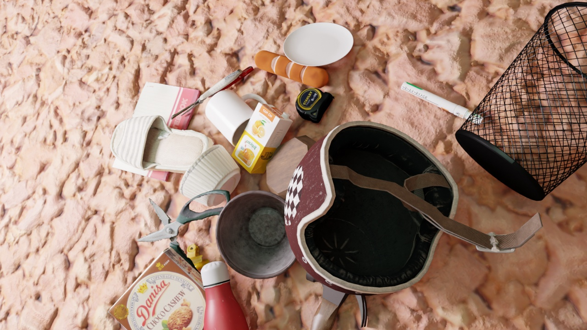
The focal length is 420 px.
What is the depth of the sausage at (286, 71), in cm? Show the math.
Edges: (253, 57), (328, 81)
True size across the view ≈ 15.3 cm
Size in the image = √((328 − 253)² + (81 − 57)²) = 79 px
Depth = focal length × true size / size in the image = 420 × 15.3 / 79 = 81.3 cm
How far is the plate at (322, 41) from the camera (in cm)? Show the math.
Edges: (283, 50), (353, 38)
True size across the view ≈ 13.7 cm
Size in the image = √((353 − 283)² + (50 − 38)²) = 71 px
Depth = focal length × true size / size in the image = 420 × 13.7 / 71 = 81.0 cm
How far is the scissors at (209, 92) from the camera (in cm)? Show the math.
Edges: (171, 118), (253, 68)
True size across the view ≈ 19.1 cm
Size in the image = √((253 − 171)² + (118 − 68)²) = 96 px
Depth = focal length × true size / size in the image = 420 × 19.1 / 96 = 83.6 cm
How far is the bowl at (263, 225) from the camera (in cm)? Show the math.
Edges: (255, 190), (255, 279)
True size across the view ≈ 14.9 cm
Size in the image = 279 − 190 = 89 px
Depth = focal length × true size / size in the image = 420 × 14.9 / 89 = 70.3 cm
